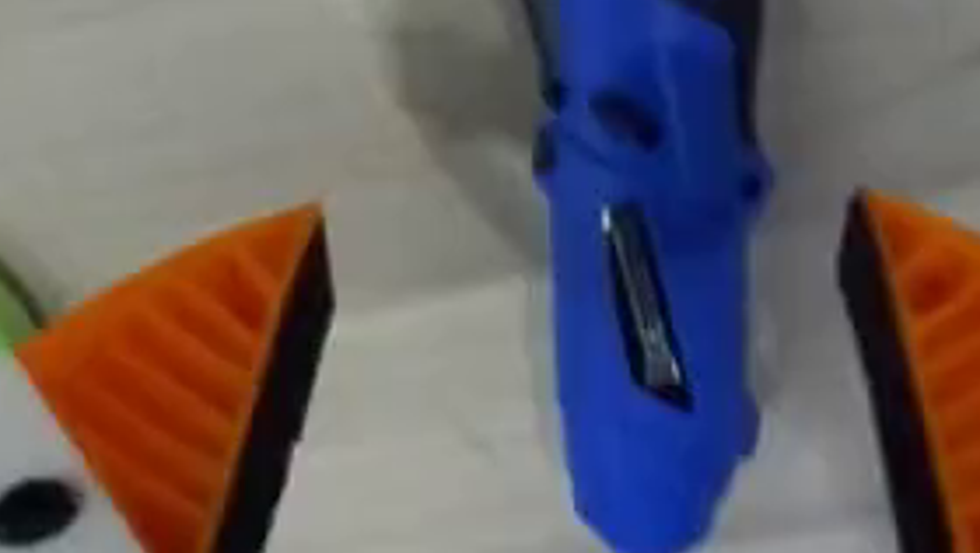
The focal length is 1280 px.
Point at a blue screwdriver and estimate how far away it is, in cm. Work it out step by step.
Pixel: (638, 169)
Opposite edges: (532, 157), (759, 150)
Apparent size = sqrt((759 - 532)**2 + (157 - 150)**2) = 227 px
Physical size ~ 5.2 cm
Distance from the camera = focal length * physical size / apparent size = 1280 * 5.2 / 227 = 29.3 cm
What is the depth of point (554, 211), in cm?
29.4
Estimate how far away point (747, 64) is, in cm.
28.7
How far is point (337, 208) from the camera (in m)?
0.34
